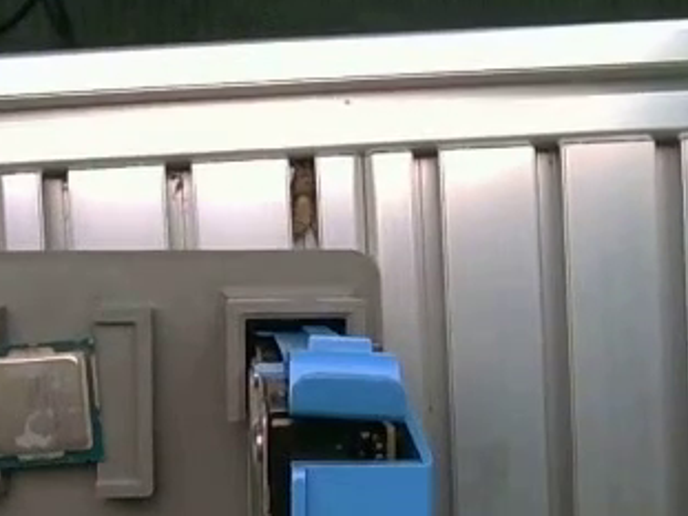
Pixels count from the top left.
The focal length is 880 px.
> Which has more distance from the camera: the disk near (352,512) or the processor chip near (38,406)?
processor chip
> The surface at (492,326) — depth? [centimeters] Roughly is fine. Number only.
29
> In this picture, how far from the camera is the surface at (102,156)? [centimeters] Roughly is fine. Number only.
28
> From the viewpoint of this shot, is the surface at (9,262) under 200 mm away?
no
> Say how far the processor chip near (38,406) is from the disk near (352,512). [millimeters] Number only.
169
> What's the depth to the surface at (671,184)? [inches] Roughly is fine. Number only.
12
